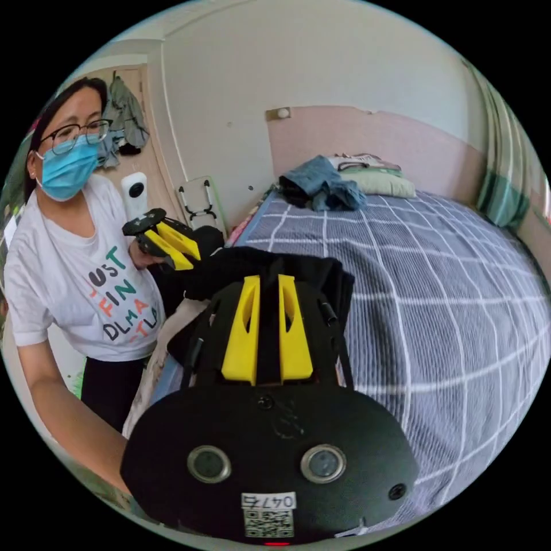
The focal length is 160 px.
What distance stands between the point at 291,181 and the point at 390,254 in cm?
65.5

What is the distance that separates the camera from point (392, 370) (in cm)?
20.8

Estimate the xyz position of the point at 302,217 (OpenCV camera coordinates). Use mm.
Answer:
(103, -258, 628)

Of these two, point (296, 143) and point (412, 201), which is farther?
point (296, 143)

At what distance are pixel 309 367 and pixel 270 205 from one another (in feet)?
2.677

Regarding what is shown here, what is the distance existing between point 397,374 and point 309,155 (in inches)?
55.38

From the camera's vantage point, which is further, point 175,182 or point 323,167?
point 175,182

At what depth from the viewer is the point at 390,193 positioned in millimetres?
729

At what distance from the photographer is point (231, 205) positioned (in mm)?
1498

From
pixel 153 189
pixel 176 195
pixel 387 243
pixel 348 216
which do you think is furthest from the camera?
pixel 176 195

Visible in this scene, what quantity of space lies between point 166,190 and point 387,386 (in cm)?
213.9

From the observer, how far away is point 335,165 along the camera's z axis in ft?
2.552

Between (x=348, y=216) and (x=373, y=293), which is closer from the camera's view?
(x=373, y=293)

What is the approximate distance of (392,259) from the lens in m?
0.391

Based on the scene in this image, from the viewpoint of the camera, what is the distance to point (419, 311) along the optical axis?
27.5 cm

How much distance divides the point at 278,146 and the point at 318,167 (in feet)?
1.901

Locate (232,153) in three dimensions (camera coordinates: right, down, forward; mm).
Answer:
(-388, -1105, 1116)

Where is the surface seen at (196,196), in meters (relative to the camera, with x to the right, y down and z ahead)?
(-0.860, -0.900, 1.455)

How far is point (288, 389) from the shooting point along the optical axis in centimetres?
4.9

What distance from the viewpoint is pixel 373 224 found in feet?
1.761

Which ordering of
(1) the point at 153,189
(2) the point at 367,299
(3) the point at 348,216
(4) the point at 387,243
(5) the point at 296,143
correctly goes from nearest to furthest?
(2) the point at 367,299 < (4) the point at 387,243 < (3) the point at 348,216 < (5) the point at 296,143 < (1) the point at 153,189

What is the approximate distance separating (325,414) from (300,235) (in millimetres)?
531

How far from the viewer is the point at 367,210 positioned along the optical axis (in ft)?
2.085
